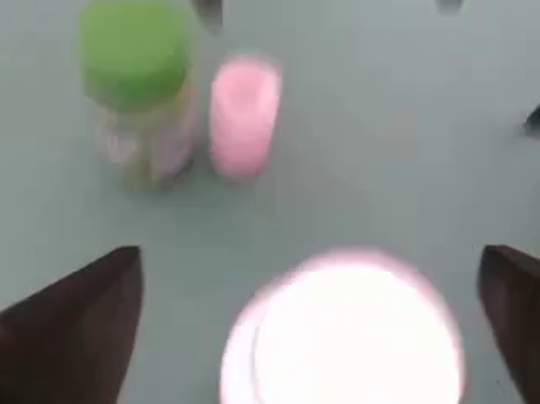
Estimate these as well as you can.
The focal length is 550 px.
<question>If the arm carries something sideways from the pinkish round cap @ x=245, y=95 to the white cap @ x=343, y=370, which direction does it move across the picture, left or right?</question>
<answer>right</answer>
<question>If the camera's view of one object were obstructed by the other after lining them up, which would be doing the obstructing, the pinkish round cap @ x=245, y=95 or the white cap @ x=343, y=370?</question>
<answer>the white cap</answer>
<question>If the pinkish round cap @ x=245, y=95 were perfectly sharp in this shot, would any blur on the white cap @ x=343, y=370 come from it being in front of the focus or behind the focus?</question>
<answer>in front of the focus</answer>
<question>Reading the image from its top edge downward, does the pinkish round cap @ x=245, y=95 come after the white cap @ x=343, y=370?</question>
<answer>no</answer>
